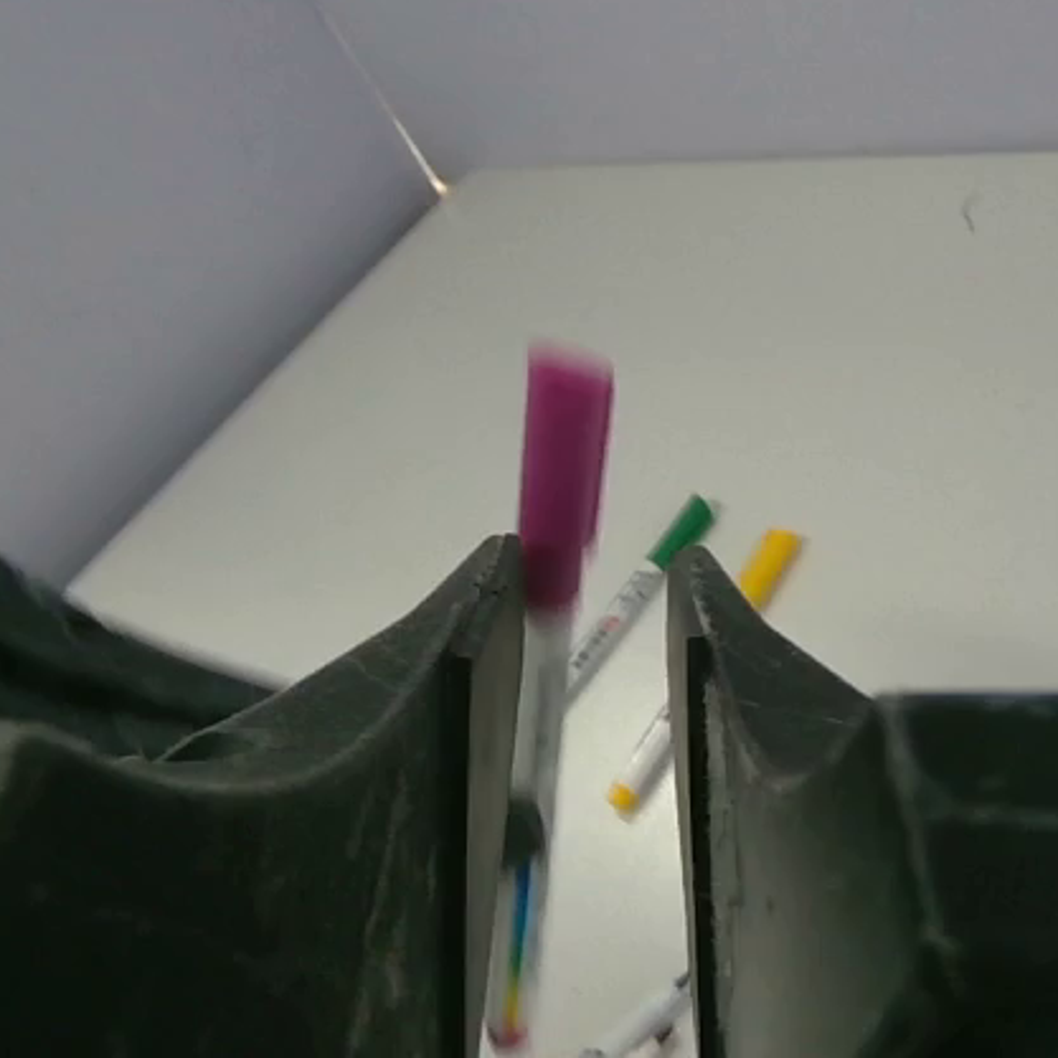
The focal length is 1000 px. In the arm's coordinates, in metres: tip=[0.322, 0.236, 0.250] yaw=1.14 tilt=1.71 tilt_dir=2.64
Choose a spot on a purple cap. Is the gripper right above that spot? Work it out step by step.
Purple cap: at (572, 391)
Going straight down, the gripper lands at: (617, 554)
Gap right in the image: about 0.003 m
Gap up in the image: about 0.009 m
Image right, in the arm's axes = (cos(yaw), sin(yaw)) = (cos(1.14), sin(1.14)) = (0.418, 0.909)
Image up, in the arm's axes = (-sin(yaw), cos(yaw)) = (-0.909, 0.418)
Move = gap right * image right + gap up * image up = 0.003 * (0.418, 0.909) + 0.009 * (-0.909, 0.418) = (-0.007, 0.006) m
Target = tip + move = (0.322, 0.236) + (-0.007, 0.006) = (0.315, 0.242) m
Length of the move = sqrt((-0.007)^2 + 0.006^2) = 0.009 m
Lined up (within 0.02 m)? 0.009 < 0.02, so yes
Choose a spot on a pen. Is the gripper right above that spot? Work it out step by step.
Pen: at (762, 574)
Going straight down, the gripper lands at: (617, 554)
Gap right in the image: about -0.038 m, ignoring height (the point only appears right of the landing spot because of the viewpoint)
Gap up in the image: about 0.188 m
Image right, in the arm's axes = (cos(yaw), sin(yaw)) = (cos(1.14), sin(1.14)) = (0.418, 0.909)
Image up, in the arm's axes = (-sin(yaw), cos(yaw)) = (-0.909, 0.418)
Move = gap right * image right + gap up * image up = -0.038 * (0.418, 0.909) + 0.188 * (-0.909, 0.418) = (-0.187, 0.044) m
Target = tip + move = (0.322, 0.236) + (-0.187, 0.044) = (0.135, 0.280) m
Length of the move = sqrt((-0.187)^2 + 0.044^2) = 0.192 m
Lined up (within 0.02 m)? 0.192 >= 0.02, so no
